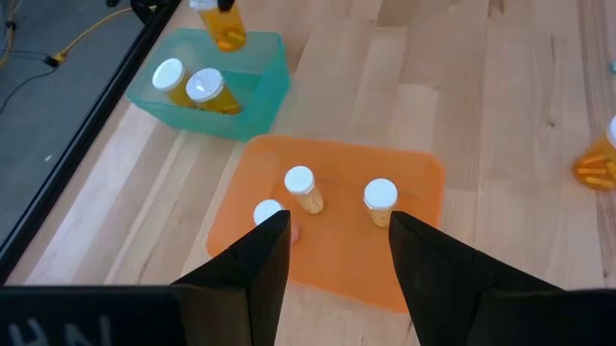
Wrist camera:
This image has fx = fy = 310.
State the distance between the gripper fingertips and the orange bin near (423, 183). Reply in plain English. Distance from the fingertips to the orange bin near (423, 183): 20.9 centimetres.
